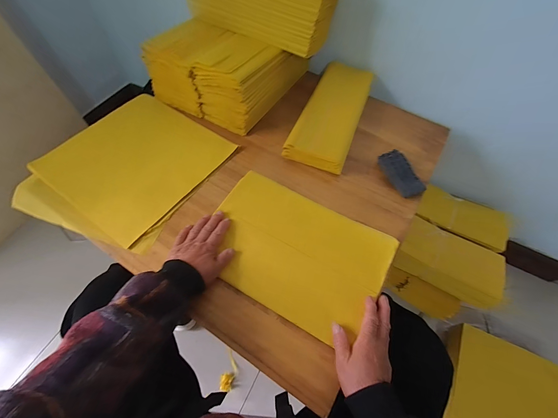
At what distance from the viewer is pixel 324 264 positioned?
0.439 meters

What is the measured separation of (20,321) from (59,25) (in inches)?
43.25

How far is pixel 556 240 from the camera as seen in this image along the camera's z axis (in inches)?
33.10

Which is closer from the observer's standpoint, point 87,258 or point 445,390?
point 445,390

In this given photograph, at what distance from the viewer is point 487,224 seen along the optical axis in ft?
2.505

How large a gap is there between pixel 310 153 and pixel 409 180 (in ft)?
0.670

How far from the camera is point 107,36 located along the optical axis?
3.499 feet

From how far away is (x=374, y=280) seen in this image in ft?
1.422

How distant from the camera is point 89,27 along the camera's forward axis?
3.244 feet

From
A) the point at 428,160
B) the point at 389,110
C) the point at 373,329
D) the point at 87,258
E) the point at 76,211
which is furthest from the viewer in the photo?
the point at 87,258

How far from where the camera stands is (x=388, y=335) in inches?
15.17

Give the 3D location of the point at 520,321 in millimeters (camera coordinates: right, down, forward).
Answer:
(813, 378, 875)

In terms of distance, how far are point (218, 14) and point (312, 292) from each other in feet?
2.042

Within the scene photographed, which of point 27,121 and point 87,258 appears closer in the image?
point 27,121

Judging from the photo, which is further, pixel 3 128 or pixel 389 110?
pixel 3 128

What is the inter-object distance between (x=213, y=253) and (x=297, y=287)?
5.87 inches

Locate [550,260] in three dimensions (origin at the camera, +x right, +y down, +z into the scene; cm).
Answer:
(87.0, 16.5, 83.4)

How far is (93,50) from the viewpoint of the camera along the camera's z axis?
3.392 feet

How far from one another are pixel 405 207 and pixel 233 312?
374 mm

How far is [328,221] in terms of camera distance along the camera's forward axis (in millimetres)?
459

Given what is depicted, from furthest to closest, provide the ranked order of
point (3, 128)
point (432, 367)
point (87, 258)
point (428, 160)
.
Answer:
point (87, 258)
point (3, 128)
point (428, 160)
point (432, 367)

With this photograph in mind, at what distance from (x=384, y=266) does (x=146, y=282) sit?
0.366m

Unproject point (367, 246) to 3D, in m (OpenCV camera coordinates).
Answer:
(0.151, 0.064, 0.447)
